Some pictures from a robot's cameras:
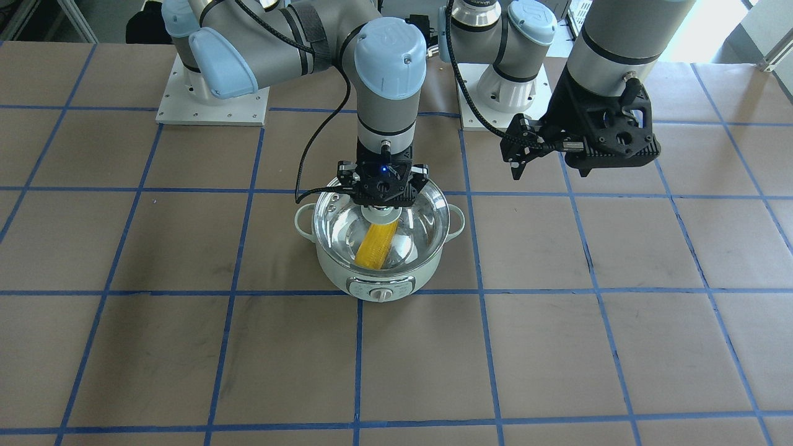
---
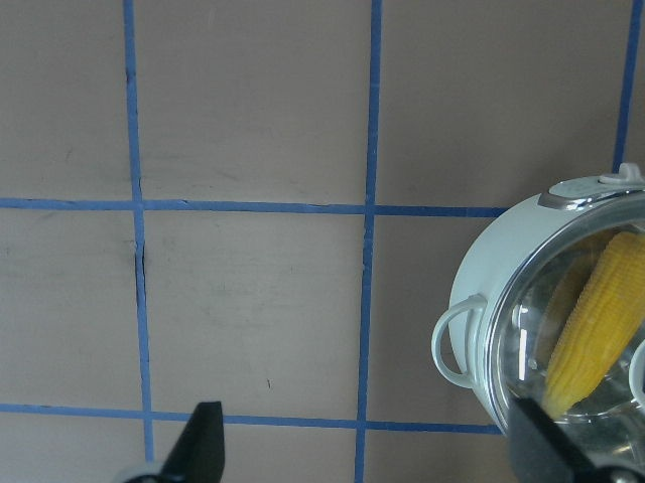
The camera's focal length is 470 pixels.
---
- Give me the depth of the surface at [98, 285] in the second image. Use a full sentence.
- Relative to the camera, the surface at [98, 285] in the second image sits at a depth of 498 mm.
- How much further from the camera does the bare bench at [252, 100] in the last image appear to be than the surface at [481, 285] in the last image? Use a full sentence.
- From the viewpoint, the bare bench at [252, 100] in the last image is farther than the surface at [481, 285] in the last image by approximately 81 mm.
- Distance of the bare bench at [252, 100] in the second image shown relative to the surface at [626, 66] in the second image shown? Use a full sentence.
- Going straight from the surface at [626, 66] in the second image shown to the bare bench at [252, 100] in the second image shown covers 357 mm.
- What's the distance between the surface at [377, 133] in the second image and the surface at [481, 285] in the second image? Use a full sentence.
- The direct distance between the surface at [377, 133] in the second image and the surface at [481, 285] in the second image works out to 180 mm.
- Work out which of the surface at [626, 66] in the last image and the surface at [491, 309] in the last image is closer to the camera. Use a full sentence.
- Between the surface at [626, 66] in the last image and the surface at [491, 309] in the last image, the one more in the foreground is the surface at [491, 309] in the last image.
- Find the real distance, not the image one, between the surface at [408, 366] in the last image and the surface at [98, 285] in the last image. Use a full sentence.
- The surface at [408, 366] in the last image and the surface at [98, 285] in the last image are 343 mm apart.
